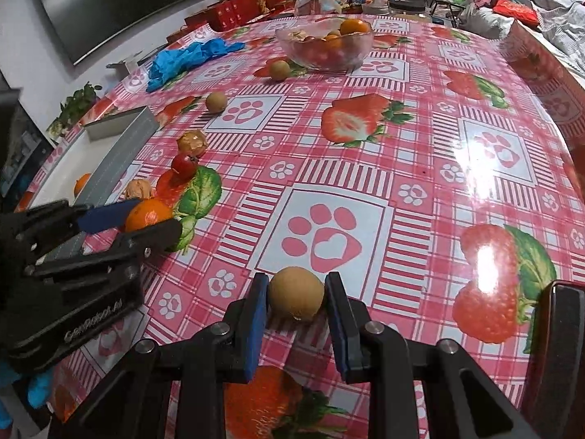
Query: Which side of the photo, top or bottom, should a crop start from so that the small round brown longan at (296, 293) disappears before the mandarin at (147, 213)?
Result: Bottom.
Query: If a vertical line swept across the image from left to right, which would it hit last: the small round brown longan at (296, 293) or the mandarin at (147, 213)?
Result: The small round brown longan.
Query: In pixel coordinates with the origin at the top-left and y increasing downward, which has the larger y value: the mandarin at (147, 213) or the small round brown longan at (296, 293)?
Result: The small round brown longan.
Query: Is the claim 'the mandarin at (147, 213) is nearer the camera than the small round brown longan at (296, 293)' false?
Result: Yes.
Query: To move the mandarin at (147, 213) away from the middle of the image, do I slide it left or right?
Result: Left.
